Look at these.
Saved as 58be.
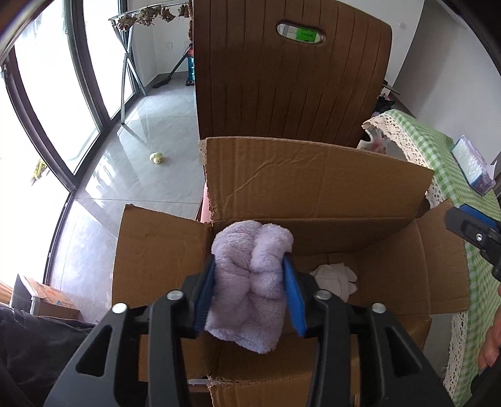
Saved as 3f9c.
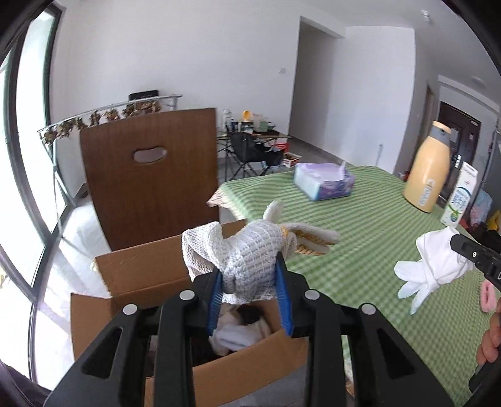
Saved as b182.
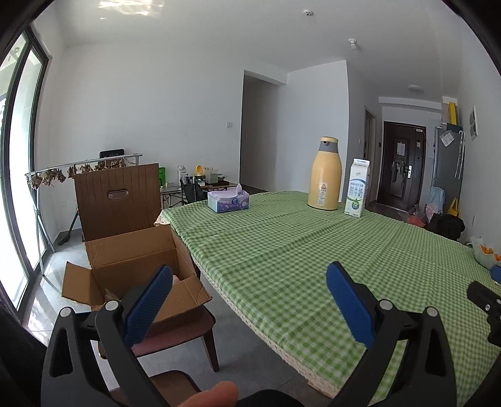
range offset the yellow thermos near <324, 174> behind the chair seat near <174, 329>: 29.3 cm
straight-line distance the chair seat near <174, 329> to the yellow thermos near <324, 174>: 79.4 cm
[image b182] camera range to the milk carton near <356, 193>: 69.4 cm
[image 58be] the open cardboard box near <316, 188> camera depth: 18.0 cm
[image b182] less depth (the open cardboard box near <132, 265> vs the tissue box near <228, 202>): the open cardboard box
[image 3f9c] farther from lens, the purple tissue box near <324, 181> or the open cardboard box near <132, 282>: the purple tissue box
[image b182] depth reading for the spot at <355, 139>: 277.6 cm
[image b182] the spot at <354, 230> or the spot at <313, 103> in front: the spot at <354, 230>
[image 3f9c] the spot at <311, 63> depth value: 290.9 cm
